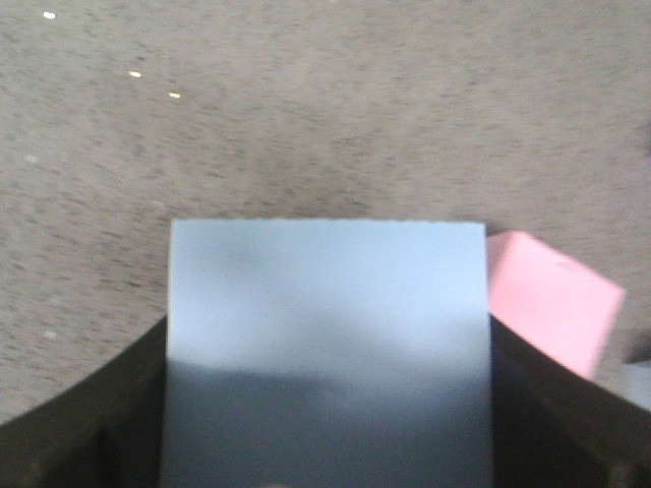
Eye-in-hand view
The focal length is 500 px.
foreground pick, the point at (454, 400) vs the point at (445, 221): the point at (454, 400)
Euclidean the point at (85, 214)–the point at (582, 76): 31.8 centimeters
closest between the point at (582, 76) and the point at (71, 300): the point at (71, 300)
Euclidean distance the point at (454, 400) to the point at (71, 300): 22.6 centimeters
